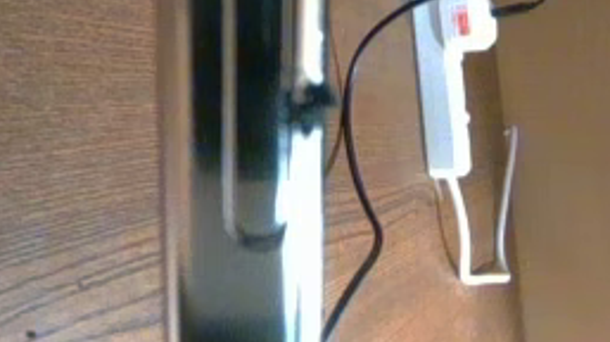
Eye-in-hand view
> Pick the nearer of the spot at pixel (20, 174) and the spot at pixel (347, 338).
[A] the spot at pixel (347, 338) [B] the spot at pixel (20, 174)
[B] the spot at pixel (20, 174)
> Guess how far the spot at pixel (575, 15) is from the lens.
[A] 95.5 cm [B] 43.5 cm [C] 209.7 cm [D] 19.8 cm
[A] 95.5 cm
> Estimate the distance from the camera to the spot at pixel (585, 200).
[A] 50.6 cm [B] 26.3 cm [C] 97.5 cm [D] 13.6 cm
[C] 97.5 cm
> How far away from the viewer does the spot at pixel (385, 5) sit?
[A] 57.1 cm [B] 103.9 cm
[A] 57.1 cm
